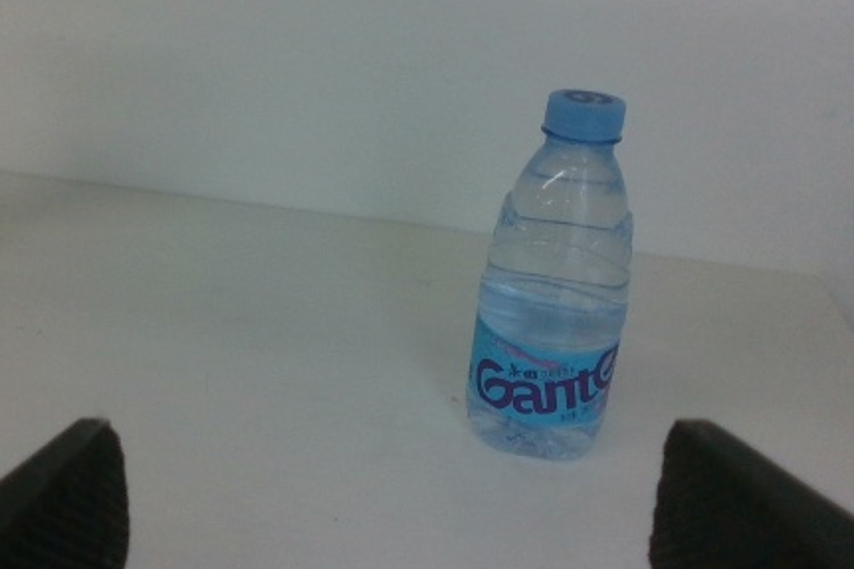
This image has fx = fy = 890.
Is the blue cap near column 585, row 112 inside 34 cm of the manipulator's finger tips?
Yes.

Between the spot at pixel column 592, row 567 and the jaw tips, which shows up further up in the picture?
The jaw tips.

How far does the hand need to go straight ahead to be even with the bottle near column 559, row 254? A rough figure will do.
25 cm.

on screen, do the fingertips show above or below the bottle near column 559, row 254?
Below.

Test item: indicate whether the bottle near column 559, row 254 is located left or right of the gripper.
Right.

